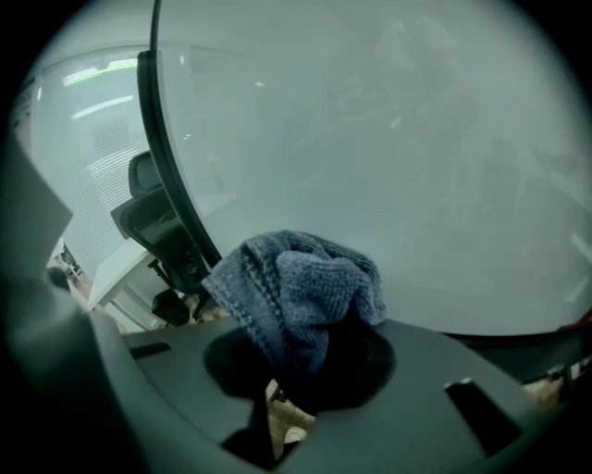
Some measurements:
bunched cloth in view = Yes.
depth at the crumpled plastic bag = Crumpled plastic bag not found.
